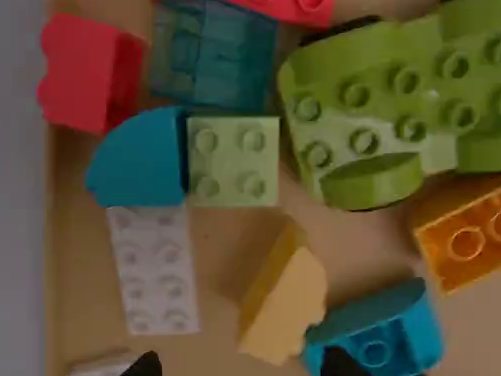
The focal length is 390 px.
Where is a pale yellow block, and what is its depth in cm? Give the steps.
Position in the image: (284, 303)
Edge pixels: (253, 280), (320, 318)
Apparent size = √((320 - 253)² + (318 - 280)²) = 77 px
Physical size ≈ 3.1 cm
Depth = focal length × physical size / apparent size = 390 × 3.1 / 77 = 15.7 cm
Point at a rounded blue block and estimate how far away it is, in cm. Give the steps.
Position in the image: (142, 164)
Edge pixels: (93, 156), (186, 156)
Apparent size = 186 - 93 = 93 px
Physical size ≈ 3.1 cm
Depth = focal length × physical size / apparent size = 390 × 3.1 / 93 = 13.0 cm
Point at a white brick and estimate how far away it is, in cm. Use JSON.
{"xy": [155, 270], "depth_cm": 16.8}
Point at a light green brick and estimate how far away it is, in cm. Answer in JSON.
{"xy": [234, 162], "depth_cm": 14.0}
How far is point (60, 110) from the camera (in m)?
0.12
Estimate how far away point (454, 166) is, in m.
0.14
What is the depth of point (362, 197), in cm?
13.1
